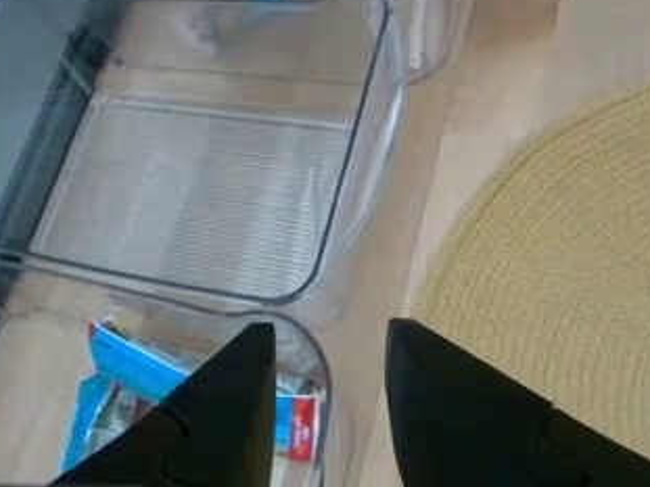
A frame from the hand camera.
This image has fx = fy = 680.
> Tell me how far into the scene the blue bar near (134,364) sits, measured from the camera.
~337 millimeters.
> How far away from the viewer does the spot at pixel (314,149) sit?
~400 millimeters.
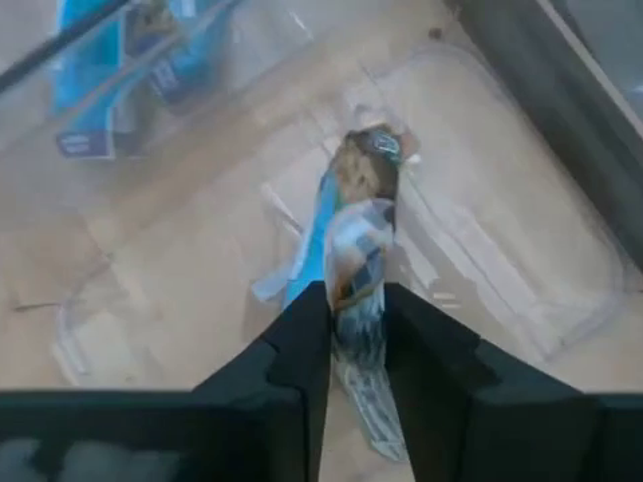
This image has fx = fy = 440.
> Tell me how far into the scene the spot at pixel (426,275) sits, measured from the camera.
~189 millimeters.
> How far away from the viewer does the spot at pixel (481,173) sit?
~190 millimeters.
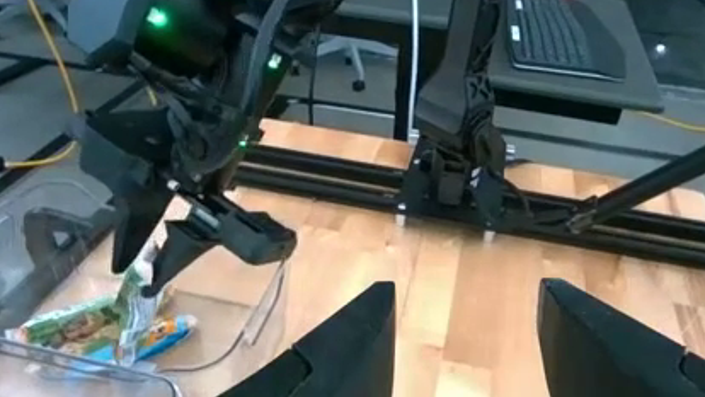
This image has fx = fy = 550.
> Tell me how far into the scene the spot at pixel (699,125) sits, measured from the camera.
~2792 millimeters.
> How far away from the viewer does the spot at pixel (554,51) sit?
~956 millimeters.
